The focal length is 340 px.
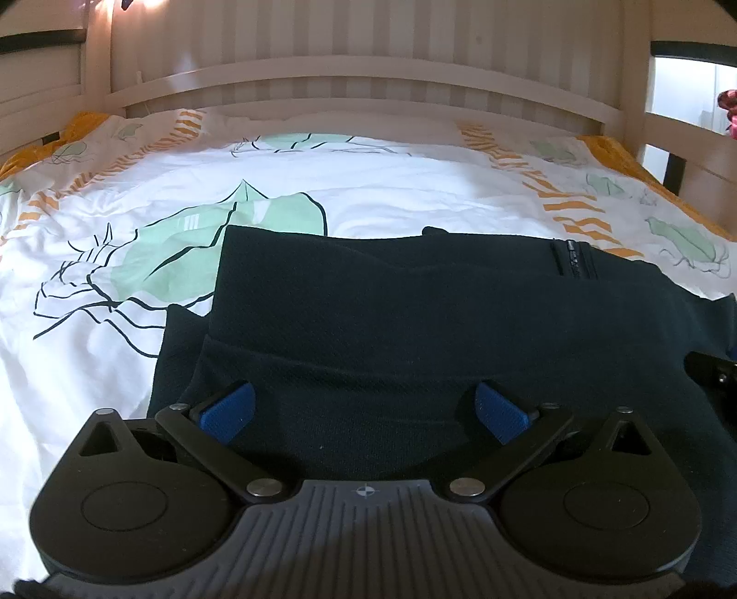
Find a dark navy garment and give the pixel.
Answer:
(391,314)

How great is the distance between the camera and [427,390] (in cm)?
13.6

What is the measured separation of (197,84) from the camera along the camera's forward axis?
2.716ft

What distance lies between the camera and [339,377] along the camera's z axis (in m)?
0.134

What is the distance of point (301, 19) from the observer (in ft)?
2.462

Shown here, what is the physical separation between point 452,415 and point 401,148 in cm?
55.6

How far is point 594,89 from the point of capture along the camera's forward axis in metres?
0.784

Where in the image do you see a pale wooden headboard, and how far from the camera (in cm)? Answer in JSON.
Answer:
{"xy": [350, 82], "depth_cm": 86.7}

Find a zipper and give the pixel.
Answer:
(573, 260)

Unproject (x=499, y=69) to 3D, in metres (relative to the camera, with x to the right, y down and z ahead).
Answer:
(0.416, -0.740, 0.810)

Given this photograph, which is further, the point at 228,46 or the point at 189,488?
the point at 228,46

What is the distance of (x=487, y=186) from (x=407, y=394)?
0.386 m

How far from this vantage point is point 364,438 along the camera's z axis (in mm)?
126

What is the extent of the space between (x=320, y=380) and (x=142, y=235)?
0.303m

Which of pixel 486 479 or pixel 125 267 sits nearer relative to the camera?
pixel 486 479

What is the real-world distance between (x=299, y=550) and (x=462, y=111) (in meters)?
1.084

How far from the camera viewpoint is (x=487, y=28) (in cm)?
73.6

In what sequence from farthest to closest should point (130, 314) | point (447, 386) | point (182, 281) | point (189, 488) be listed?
point (182, 281)
point (130, 314)
point (447, 386)
point (189, 488)

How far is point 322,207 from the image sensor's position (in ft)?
1.108

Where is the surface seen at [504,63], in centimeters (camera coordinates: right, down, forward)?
(43.2, -75.9, 79.7)
